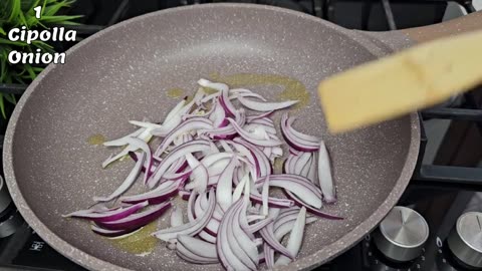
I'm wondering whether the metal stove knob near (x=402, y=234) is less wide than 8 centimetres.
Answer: Yes.
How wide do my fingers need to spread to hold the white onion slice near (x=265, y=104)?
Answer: 0.7 centimetres.
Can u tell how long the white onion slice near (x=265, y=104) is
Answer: 4.9 centimetres.
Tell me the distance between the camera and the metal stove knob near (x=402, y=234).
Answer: 50.2 centimetres.
